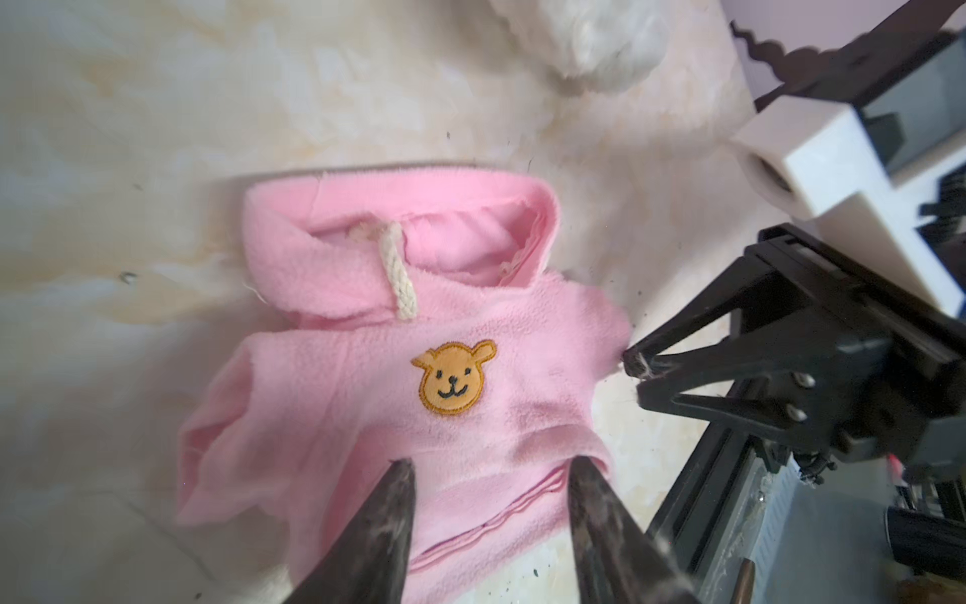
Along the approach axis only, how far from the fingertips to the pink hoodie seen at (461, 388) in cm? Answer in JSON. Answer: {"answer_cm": 5.4}
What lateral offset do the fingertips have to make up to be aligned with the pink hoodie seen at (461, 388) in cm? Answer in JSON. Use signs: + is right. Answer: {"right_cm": -1.1}
